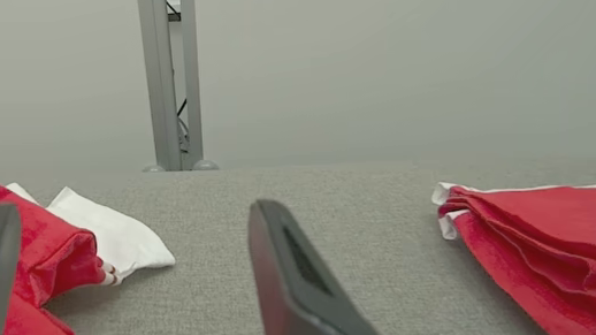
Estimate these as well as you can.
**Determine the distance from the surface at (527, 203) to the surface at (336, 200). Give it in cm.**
Straight line: 12.2 centimeters.

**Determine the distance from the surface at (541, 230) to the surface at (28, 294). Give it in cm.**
Straight line: 24.1 centimeters.

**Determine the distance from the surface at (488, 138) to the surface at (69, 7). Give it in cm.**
Straight line: 56.2 centimeters.

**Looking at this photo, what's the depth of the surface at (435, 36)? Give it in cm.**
Its depth is about 75.6 centimeters.

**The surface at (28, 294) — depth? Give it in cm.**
Depth: 23.7 centimeters.

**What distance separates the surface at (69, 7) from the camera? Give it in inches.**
The camera is 26.3 inches from the surface at (69, 7).

